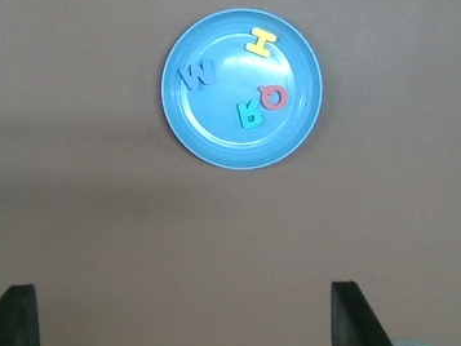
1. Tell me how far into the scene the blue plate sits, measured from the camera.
629 mm.
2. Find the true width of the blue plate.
196 mm.
